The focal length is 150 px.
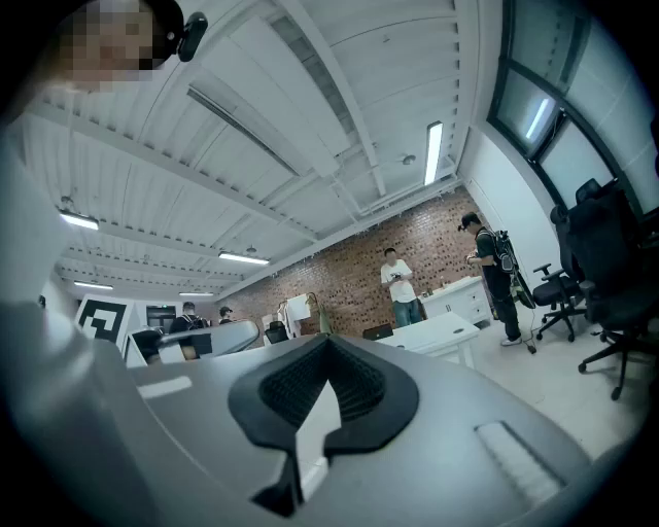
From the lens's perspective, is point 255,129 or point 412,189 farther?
point 412,189

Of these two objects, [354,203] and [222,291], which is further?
[222,291]

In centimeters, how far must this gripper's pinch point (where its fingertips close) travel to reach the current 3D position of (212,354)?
10.8

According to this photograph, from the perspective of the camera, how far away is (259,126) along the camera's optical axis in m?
1.005

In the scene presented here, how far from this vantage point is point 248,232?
2735 millimetres

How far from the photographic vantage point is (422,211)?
2.635 meters

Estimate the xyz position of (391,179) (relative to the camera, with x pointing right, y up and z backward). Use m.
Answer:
(1.069, 1.391, -2.442)

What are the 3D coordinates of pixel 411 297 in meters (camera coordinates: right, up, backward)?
(1.249, -0.602, -2.210)

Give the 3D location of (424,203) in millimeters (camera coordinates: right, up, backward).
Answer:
(1812, 1077, -2634)

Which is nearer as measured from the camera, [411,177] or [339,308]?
[411,177]

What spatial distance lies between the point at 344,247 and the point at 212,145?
2.734 m

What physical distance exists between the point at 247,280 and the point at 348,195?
3977mm

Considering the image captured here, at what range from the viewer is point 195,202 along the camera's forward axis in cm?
166.6

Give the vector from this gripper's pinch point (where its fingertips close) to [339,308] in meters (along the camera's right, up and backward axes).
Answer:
(0.186, -0.953, -2.984)

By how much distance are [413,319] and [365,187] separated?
2.312 meters

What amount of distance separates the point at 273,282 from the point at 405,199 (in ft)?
12.140

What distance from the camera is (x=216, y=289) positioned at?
5.012 metres

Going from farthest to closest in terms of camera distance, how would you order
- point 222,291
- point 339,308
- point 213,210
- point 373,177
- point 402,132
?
point 222,291 → point 339,308 → point 373,177 → point 213,210 → point 402,132

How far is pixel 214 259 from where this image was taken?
325.6 centimetres

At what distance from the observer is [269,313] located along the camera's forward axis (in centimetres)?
388.9

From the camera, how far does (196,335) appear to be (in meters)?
0.106

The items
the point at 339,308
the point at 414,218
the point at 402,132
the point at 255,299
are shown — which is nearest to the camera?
the point at 402,132

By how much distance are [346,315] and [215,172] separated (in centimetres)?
312.7

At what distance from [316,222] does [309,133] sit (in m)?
2.039

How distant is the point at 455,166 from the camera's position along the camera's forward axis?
6.664 feet

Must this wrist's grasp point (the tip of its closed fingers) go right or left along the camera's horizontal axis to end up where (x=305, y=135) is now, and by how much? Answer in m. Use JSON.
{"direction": "left", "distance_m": 0.219}

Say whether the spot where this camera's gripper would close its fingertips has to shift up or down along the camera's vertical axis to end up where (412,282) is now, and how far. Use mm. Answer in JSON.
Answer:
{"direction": "down", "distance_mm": 363}
